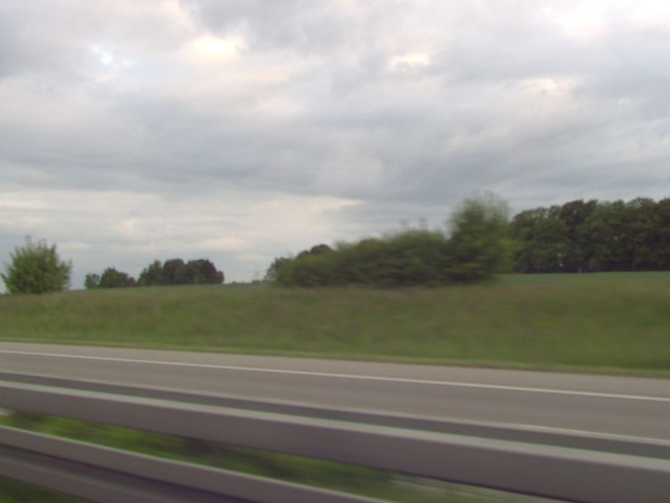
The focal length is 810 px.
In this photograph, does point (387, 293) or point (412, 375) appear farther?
point (387, 293)

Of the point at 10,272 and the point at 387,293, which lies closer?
the point at 387,293

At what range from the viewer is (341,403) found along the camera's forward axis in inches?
538

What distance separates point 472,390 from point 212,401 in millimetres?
4974

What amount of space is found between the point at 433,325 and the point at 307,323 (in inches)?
239

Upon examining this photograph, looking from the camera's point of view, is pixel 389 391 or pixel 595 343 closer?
pixel 389 391

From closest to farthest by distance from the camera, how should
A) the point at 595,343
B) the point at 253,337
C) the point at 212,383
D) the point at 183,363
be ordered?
the point at 212,383 → the point at 595,343 → the point at 183,363 → the point at 253,337

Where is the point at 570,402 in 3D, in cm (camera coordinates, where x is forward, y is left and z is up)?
(1355, -398, -248)

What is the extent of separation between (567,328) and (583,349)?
4124 millimetres

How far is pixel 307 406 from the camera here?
13553 mm

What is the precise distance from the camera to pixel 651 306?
24.7 metres

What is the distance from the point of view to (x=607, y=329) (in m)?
24.1

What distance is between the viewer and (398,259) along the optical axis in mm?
36887

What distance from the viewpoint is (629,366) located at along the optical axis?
1961cm

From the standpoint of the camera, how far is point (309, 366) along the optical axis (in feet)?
69.9

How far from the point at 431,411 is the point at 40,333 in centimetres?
3298

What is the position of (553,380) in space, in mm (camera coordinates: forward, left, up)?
(16981, -4623, -2658)

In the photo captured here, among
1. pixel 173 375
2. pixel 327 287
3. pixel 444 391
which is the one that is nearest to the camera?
pixel 444 391

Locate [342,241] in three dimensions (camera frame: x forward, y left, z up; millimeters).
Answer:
(40436, -349, 461)

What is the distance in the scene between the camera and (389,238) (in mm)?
37938

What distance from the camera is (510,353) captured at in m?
22.4

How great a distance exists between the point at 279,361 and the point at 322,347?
4089 millimetres

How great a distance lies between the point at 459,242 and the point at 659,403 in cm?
2271
